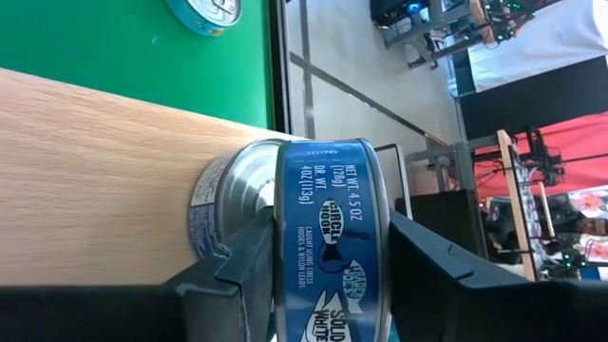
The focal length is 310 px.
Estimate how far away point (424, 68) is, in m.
3.916
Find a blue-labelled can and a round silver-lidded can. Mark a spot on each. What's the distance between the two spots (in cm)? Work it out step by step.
Blue-labelled can: at (332, 291), depth ~ 8.4 cm
Round silver-lidded can: at (233, 191), depth ~ 15.1 cm
Difference across the image ~ 4.8 cm
Depth difference = 15.1 - 8.4 = 6.7 cm
Straight-line distance = sqrt(difference across the image**2 + depth difference**2) = sqrt(4.8**2 + 6.7**2) = 8.2 cm
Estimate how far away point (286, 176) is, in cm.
9.4
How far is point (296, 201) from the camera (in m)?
0.090
